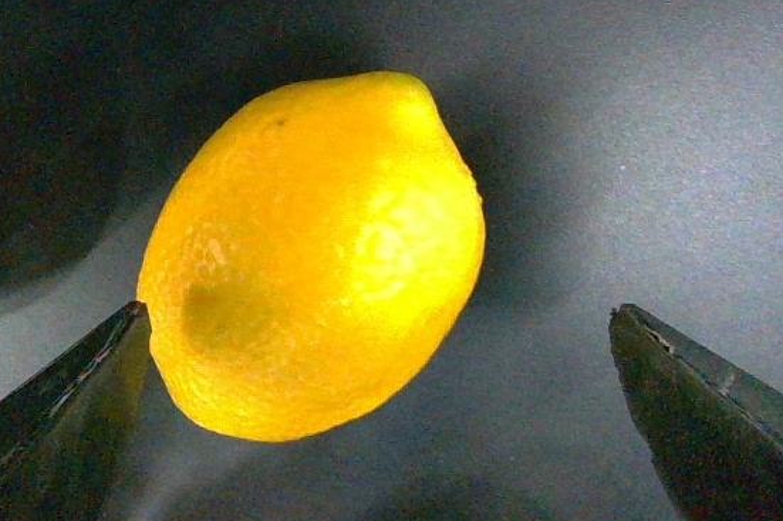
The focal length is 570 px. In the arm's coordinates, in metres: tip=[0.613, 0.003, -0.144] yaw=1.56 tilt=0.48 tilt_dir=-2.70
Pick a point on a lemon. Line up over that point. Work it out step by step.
Lemon: at (311, 259)
Spot straight below the gripper: (374, 325)
Error right in the image ≈ -0.009 m
Error up in the image ≈ 0.013 m
Image right, in the arm's axes = (cos(yaw), sin(yaw)) = (cos(1.56), sin(1.56)) = (0.011, 1.000)
Image up, in the arm's axes = (-sin(yaw), cos(yaw)) = (-1.000, 0.011)
Move = error right × image right + error up × image up = -0.009 × (0.011, 1.000) + 0.013 × (-1.000, 0.011) = (-0.013, -0.009) m
New position = tip + move = (0.613, 0.003) + (-0.013, -0.009) = (0.600, -0.006) m
Length of the move = √((-0.013)² + (-0.009)²) = 0.016 m
Already lined up (within 0.02 m)? 0.016 < 0.02, so yes
